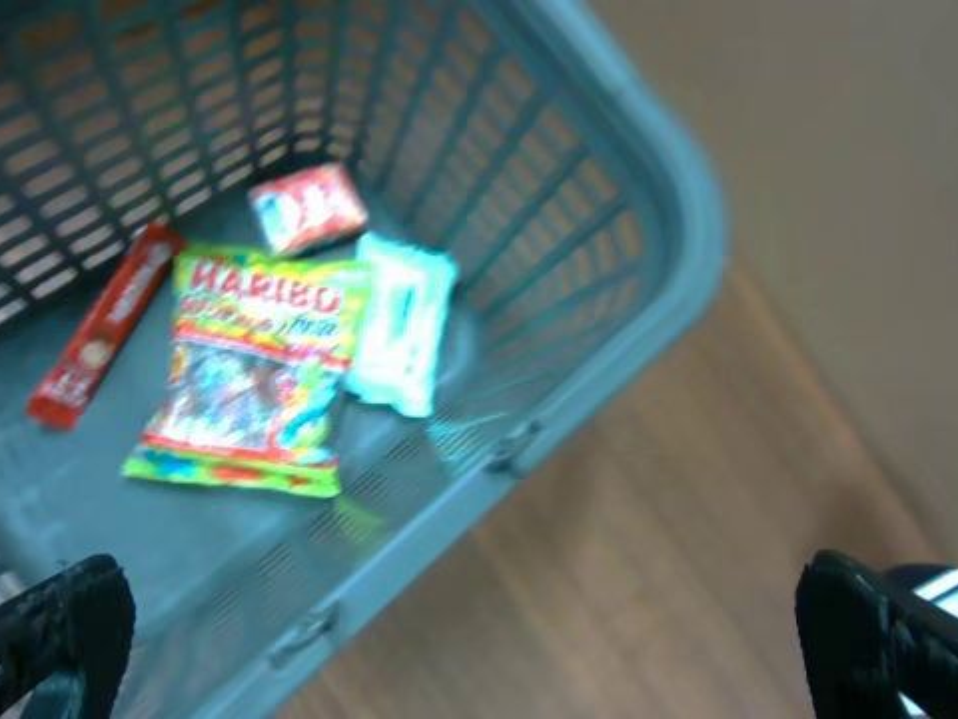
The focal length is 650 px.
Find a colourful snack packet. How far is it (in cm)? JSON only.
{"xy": [310, 208], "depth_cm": 49.1}
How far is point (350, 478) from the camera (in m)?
0.47
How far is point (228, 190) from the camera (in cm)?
49.0
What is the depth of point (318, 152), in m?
0.51
